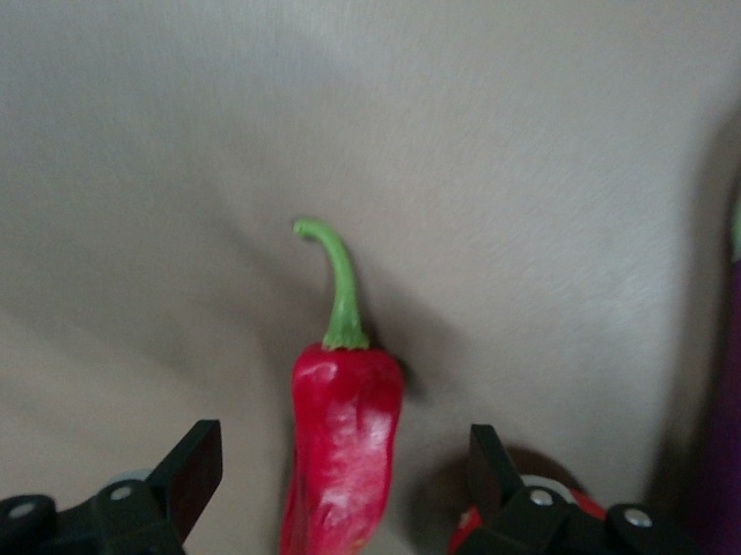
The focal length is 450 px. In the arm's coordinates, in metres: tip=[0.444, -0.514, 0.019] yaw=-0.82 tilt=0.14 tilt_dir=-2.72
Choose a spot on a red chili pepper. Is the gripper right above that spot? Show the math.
Red chili pepper: pixel (344, 444)
Spot straight below the gripper: (345, 451)
Error right in the image ≈ 0.002 m
Error up in the image ≈ 0.013 m
Image right, in the arm's axes = (cos(yaw), sin(yaw)) = (cos(-0.82), sin(-0.82)) = (0.682, -0.731)
Image up, in the arm's axes = (-sin(yaw), cos(yaw)) = (0.731, 0.682)
Move = error right × image right + error up × image up = 0.002 × (0.682, -0.731) + 0.013 × (0.731, 0.682) = (0.011, 0.007) m
Target = tip + move = (0.444, -0.514) + (0.011, 0.007) = (0.455, -0.507) m
Distance to move = √(0.011² + 0.007²) = 0.013 m
Lined up (within 0.02 m)? 0.013 < 0.02, so yes
